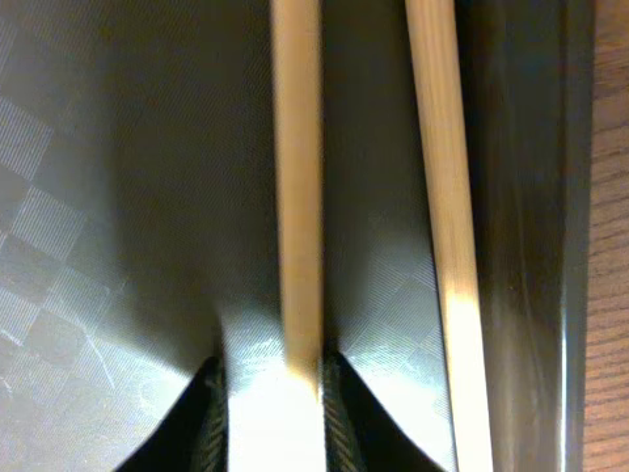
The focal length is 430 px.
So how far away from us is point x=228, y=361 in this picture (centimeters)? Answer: 9.8 centimeters
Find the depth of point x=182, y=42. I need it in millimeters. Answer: 76 millimeters
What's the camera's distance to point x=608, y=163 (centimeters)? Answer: 9.2 centimeters
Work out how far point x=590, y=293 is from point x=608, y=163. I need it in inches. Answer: 1.2 inches
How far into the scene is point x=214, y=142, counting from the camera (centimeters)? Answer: 8.2 centimeters
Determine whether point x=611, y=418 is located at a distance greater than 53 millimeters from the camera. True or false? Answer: True
